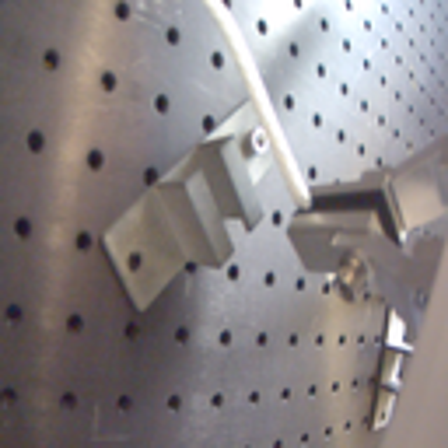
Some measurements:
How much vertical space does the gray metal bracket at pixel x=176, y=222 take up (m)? 0.029
